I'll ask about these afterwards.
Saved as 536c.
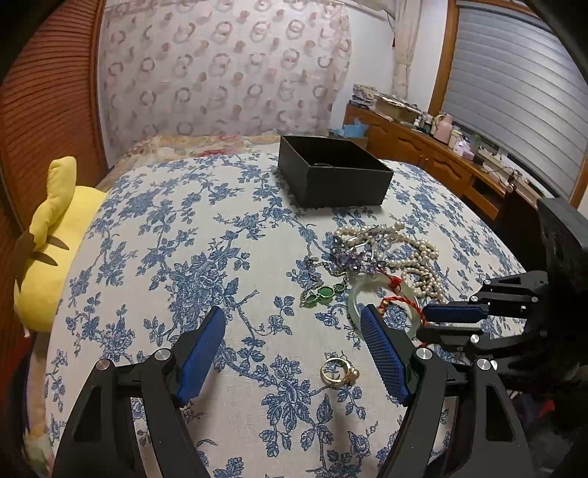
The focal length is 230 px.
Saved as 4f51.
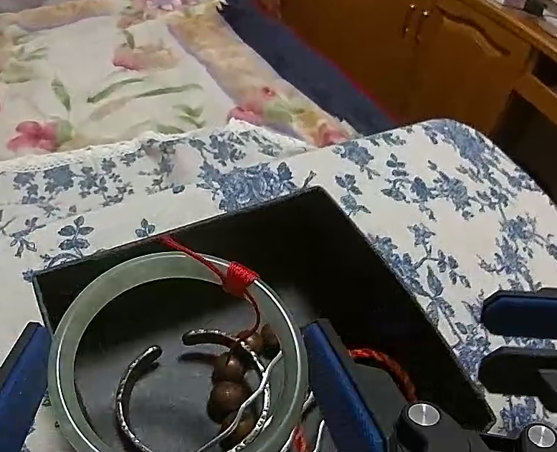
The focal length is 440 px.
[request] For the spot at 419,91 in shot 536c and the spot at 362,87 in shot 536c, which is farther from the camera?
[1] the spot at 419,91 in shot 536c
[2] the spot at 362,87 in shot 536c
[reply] 2
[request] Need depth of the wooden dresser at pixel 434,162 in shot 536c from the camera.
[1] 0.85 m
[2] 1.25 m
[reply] 2
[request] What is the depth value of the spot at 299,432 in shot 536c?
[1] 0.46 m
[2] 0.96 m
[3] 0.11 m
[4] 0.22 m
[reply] 3
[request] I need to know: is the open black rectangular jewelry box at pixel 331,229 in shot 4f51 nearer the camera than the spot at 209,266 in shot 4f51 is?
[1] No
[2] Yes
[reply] 1
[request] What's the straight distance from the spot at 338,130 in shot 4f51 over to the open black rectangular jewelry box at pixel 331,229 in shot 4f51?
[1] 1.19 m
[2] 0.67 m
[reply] 2
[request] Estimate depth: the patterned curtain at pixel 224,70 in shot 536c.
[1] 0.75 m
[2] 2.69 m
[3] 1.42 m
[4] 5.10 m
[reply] 3
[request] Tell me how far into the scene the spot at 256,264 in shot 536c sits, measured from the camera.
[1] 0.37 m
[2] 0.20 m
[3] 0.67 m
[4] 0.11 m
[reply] 2
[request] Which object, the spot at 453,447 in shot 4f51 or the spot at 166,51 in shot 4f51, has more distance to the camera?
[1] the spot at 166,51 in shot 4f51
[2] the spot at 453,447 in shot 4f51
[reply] 1
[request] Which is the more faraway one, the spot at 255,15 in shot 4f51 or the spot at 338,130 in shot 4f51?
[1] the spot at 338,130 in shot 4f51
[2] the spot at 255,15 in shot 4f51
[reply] 2
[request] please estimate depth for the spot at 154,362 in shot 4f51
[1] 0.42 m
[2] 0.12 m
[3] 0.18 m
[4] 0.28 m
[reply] 3
